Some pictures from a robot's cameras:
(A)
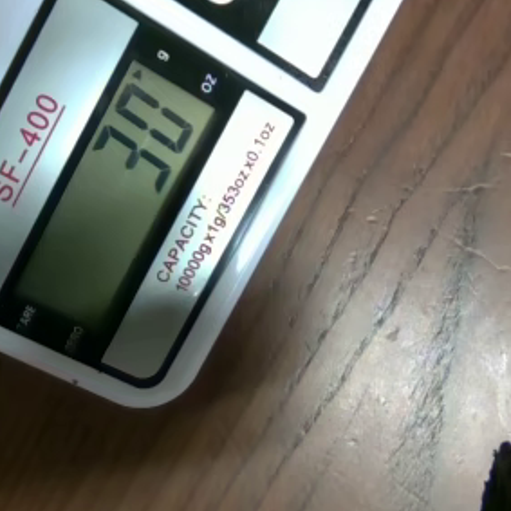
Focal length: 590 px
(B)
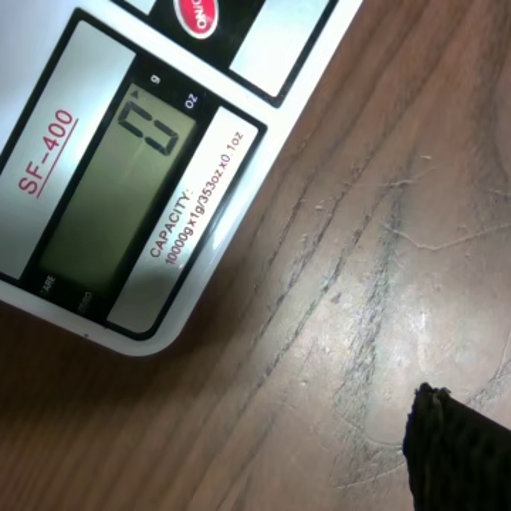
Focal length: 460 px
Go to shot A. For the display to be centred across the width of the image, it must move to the right.
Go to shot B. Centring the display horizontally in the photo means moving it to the right.
